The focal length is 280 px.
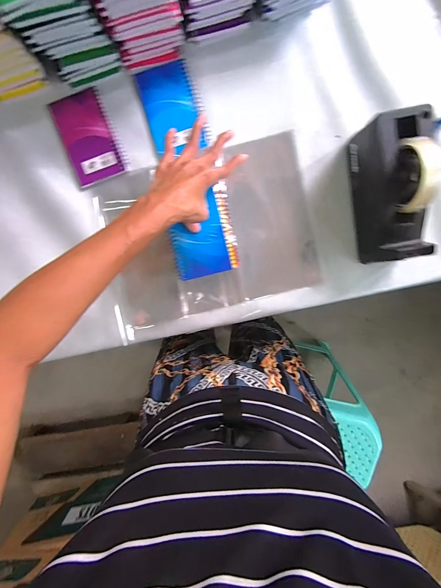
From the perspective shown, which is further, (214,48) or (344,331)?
(344,331)

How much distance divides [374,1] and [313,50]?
0.389 feet

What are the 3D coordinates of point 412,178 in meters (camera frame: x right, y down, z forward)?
(0.258, -0.155, 0.372)

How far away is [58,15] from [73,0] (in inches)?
1.25

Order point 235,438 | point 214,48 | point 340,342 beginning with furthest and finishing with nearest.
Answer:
point 340,342 > point 214,48 > point 235,438

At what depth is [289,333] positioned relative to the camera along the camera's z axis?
1364mm

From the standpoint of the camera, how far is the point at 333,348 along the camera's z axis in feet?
5.416

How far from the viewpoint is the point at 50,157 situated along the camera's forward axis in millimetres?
455

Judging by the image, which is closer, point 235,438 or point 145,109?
point 235,438

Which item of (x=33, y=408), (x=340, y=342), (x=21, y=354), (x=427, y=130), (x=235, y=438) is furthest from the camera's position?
(x=340, y=342)

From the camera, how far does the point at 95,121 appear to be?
1.452ft

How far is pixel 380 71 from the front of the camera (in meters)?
0.438

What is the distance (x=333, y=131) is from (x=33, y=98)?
0.484 m

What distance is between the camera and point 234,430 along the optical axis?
329 millimetres

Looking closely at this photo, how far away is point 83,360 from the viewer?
155.0cm

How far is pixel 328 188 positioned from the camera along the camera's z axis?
462 mm

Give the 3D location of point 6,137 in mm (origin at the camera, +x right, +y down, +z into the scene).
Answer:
(-343, -251, 446)

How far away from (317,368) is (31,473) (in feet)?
5.148

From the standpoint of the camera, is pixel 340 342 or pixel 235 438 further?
pixel 340 342

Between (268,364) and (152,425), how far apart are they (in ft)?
0.741

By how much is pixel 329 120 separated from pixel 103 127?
0.364 meters

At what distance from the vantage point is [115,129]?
0.447 meters

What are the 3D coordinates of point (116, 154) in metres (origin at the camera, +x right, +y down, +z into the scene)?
(-0.169, -0.226, 0.452)
